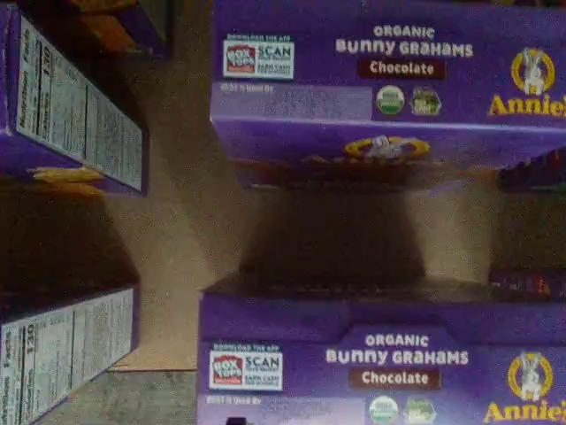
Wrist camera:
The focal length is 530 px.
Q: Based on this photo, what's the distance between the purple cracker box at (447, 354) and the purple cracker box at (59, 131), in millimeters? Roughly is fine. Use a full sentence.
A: A straight line from the purple cracker box at (447, 354) to the purple cracker box at (59, 131) would be 177 mm long.
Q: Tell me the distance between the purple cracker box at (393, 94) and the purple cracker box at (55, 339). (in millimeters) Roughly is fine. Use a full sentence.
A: The purple cracker box at (55, 339) lies at a distance from the purple cracker box at (393, 94) of about 173 mm.
